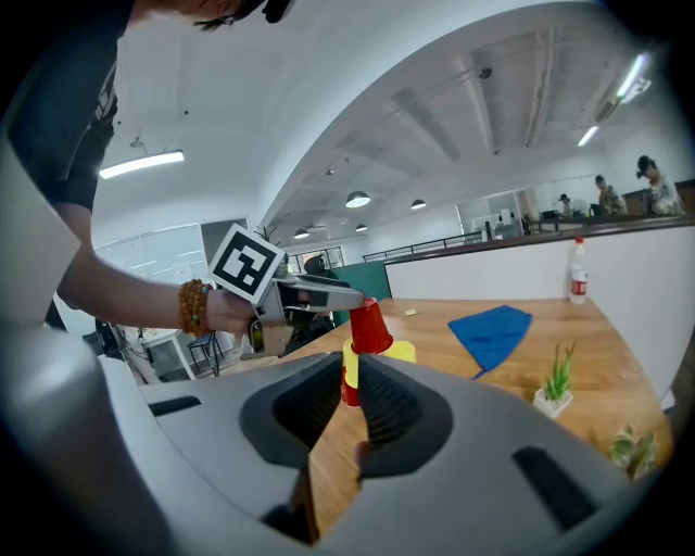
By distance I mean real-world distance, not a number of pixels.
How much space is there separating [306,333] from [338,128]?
5.557ft

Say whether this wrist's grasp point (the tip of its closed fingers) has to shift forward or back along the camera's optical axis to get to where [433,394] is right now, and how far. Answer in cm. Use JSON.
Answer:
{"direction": "back", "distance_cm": 5.0}

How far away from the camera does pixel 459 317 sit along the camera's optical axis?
53.2 cm

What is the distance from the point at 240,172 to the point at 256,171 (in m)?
0.639

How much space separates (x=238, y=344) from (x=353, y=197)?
358.0 cm

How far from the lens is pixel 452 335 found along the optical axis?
453 millimetres

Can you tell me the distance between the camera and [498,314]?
0.443m

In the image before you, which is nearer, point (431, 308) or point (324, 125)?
point (431, 308)

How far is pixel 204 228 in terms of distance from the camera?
2.561 m

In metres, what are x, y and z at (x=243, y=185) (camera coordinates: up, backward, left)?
(1.848, -2.759, 2.144)

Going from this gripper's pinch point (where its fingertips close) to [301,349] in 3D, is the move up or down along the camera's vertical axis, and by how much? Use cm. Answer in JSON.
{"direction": "down", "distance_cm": 23.8}

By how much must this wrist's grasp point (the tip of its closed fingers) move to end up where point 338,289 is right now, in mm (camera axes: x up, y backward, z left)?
(36, -100, 7)

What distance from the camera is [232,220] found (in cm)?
272.5

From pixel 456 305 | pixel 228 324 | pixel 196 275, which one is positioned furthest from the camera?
pixel 196 275

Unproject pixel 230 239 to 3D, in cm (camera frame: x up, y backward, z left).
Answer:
(3.7, -14.4, 12.0)

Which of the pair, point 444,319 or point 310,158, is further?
point 310,158

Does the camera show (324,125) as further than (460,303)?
Yes

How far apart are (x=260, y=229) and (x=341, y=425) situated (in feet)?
11.763

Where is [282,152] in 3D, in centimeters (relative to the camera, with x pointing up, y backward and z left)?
(150.6, -164.9, 80.9)

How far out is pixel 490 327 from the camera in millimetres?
400

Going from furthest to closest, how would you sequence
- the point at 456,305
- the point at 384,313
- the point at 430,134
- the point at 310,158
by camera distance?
the point at 430,134
the point at 310,158
the point at 384,313
the point at 456,305

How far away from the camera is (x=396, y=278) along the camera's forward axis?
911mm

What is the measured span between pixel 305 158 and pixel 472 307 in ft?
5.825

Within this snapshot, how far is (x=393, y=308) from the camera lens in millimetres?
799

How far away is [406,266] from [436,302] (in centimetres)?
23.9

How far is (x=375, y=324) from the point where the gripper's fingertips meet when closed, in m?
0.135

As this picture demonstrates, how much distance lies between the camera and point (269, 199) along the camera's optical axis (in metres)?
2.237
